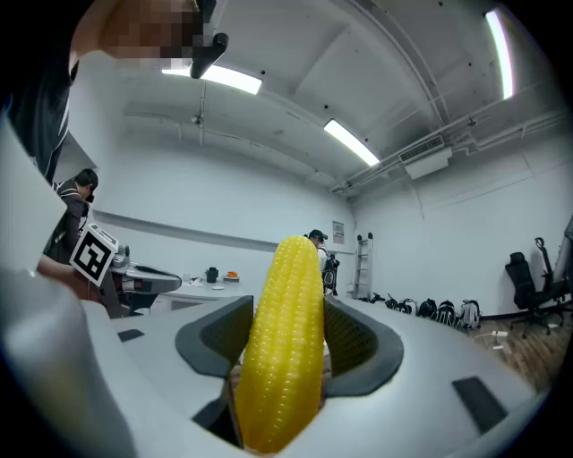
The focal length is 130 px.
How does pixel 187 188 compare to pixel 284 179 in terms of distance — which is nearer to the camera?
pixel 187 188

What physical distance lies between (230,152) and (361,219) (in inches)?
145.45

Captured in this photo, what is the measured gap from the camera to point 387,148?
2296 mm

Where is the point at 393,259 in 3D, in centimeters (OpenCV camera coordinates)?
(245.2, 74.8, 261.4)

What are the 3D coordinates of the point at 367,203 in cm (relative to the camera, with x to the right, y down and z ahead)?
(226.9, -68.1, 347.2)

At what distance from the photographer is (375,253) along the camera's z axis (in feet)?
9.995

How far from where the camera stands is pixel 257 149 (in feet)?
7.896

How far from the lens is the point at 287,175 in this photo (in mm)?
2951

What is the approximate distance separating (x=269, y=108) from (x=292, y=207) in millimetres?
1880

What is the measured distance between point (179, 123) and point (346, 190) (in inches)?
154.67

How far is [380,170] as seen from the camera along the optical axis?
2.644 meters

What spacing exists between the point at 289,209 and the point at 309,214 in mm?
509

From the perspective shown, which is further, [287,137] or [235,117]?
[287,137]

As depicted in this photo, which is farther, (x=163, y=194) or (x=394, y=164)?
(x=394, y=164)

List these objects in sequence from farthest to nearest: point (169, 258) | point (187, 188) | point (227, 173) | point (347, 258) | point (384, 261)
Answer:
point (347, 258), point (384, 261), point (227, 173), point (187, 188), point (169, 258)

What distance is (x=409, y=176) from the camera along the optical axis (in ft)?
8.001

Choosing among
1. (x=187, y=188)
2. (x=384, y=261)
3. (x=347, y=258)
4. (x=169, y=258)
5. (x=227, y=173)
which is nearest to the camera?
(x=169, y=258)

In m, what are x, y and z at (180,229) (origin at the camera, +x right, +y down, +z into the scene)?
(-1.682, 0.030, 1.809)

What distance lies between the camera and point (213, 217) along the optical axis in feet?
6.710

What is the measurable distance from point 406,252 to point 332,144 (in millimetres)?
2811

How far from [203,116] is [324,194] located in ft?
10.348

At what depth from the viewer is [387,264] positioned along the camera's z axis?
272.3cm

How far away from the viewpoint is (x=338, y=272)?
3.176 m
